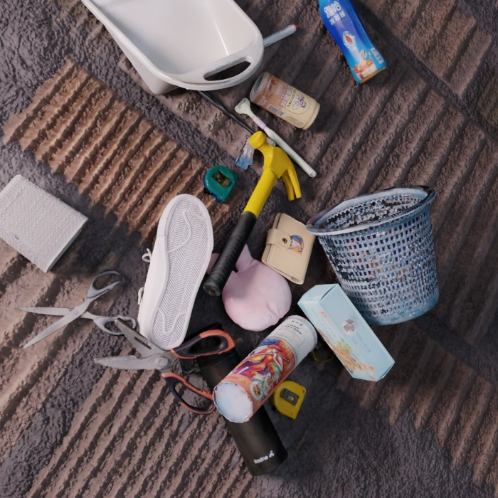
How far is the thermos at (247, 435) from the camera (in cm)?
104.5
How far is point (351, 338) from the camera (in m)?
1.050
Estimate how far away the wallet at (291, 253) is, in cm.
112.4
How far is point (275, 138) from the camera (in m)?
1.155
